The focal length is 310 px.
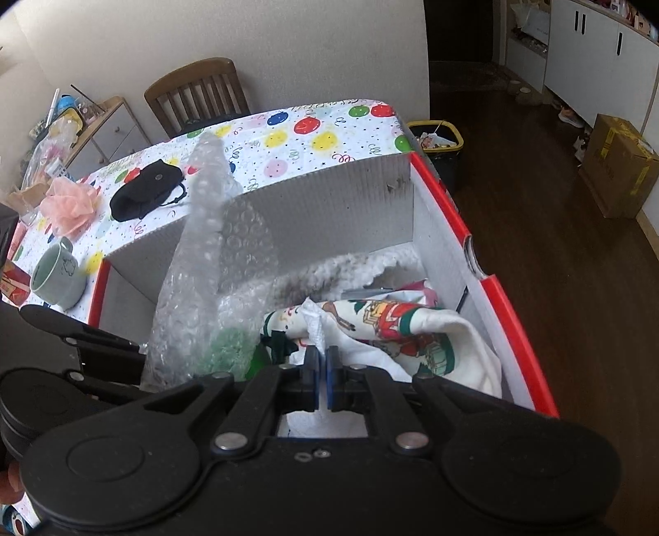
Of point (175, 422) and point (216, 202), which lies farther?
point (216, 202)

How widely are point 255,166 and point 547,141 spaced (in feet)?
6.052

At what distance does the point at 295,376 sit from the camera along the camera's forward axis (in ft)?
0.348

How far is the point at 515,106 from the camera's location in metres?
1.582

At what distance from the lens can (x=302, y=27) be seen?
80.5 centimetres

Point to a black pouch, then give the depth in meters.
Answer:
(146, 191), 0.412 meters

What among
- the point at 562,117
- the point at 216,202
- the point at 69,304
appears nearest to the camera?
the point at 216,202

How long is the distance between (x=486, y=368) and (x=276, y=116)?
505mm

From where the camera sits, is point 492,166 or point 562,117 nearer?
point 492,166

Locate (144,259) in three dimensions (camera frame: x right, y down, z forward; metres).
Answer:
(-0.152, -0.018, 0.229)

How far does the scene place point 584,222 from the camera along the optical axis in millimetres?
1022

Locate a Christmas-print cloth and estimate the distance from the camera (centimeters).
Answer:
(395, 325), 13.8 centimeters

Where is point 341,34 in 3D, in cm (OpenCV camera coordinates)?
(6.3, -87.6, 83.4)

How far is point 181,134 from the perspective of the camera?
1.056 metres

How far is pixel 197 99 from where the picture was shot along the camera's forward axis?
1.001m

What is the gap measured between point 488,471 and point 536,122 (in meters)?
2.239

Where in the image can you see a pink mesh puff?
(68,203)

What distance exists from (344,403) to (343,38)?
1.176m

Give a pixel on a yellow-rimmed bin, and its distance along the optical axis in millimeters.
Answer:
[436,139], 1072 millimeters

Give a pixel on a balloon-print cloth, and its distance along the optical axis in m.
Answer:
(288, 139), 0.423 m

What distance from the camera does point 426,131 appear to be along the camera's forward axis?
1.126m

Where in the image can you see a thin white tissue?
(314, 327)

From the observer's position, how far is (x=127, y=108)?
966 mm
